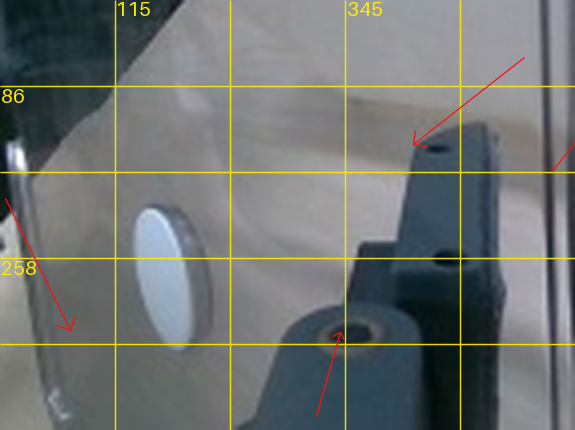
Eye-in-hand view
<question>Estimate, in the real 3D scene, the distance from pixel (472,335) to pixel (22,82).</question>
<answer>26.5 cm</answer>
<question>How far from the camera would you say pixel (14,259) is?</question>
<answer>54.6 cm</answer>
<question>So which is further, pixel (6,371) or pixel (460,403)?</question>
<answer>pixel (6,371)</answer>
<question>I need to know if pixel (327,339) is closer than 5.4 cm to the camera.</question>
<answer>no</answer>
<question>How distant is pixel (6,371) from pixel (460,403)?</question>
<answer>40.8 cm</answer>
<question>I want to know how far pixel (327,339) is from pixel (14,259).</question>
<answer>49.7 cm</answer>
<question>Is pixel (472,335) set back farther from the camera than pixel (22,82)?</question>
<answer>no</answer>
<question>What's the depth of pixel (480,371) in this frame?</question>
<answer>7.7 cm</answer>
